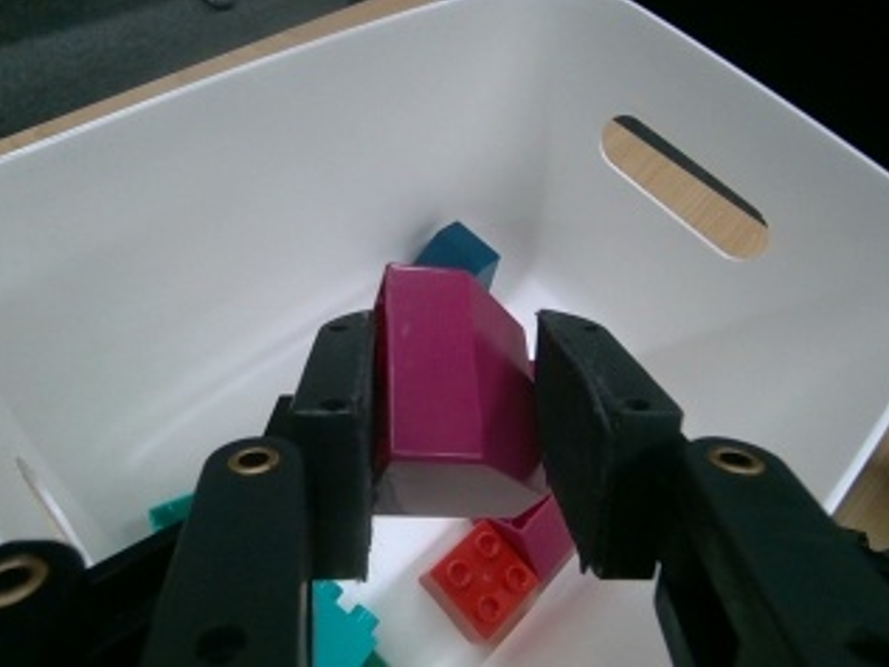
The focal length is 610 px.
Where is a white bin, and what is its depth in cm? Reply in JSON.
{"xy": [116, 277], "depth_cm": 19.4}
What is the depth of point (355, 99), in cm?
21.6
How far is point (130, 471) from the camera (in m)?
0.248
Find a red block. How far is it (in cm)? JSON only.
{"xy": [482, 583], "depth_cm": 23.0}
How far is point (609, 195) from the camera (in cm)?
27.9
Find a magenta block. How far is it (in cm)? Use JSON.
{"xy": [457, 440], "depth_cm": 8.7}
